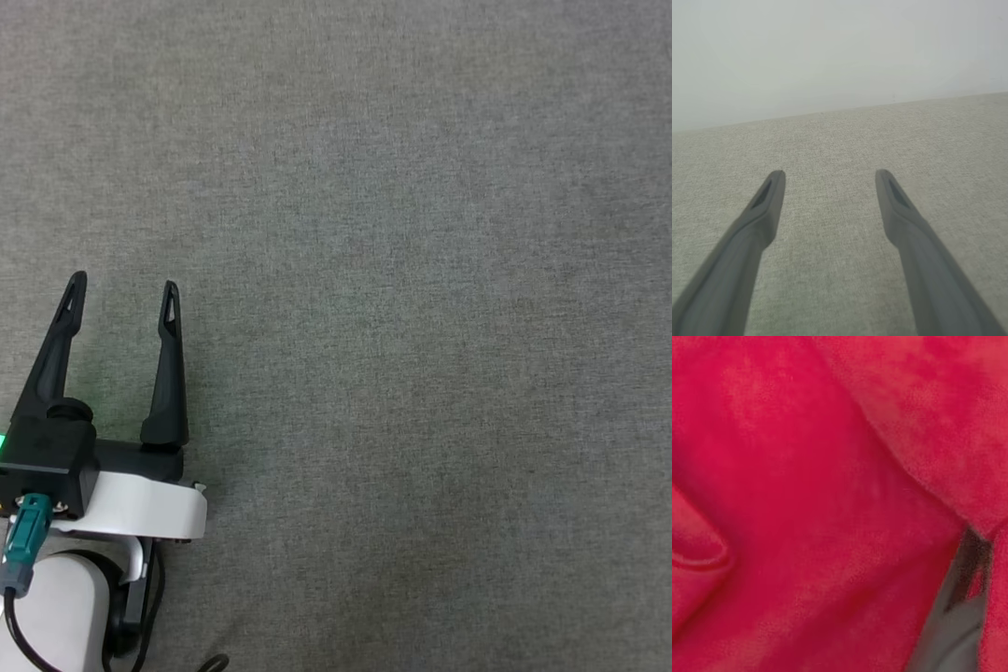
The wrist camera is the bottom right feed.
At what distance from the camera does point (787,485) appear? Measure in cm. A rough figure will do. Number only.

14

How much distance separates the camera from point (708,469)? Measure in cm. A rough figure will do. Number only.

15

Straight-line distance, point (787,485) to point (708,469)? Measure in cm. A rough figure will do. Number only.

2

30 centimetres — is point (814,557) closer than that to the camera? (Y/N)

Y

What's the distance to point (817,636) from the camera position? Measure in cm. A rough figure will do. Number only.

14

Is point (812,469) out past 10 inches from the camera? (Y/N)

N

